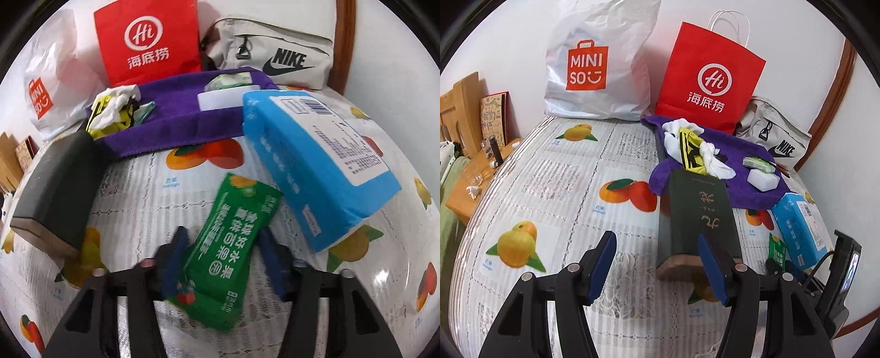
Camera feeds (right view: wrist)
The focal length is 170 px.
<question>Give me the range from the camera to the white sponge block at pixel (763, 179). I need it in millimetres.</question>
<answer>It's about 308 mm away.</answer>
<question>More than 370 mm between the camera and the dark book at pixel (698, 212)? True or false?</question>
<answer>false</answer>
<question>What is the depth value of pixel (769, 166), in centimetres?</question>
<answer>31.7 cm, roughly.</answer>
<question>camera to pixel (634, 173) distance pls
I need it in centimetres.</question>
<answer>26.7 cm or so.</answer>
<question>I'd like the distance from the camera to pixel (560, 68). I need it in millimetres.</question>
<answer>The depth is 229 mm.</answer>
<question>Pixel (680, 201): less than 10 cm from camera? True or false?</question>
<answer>false</answer>
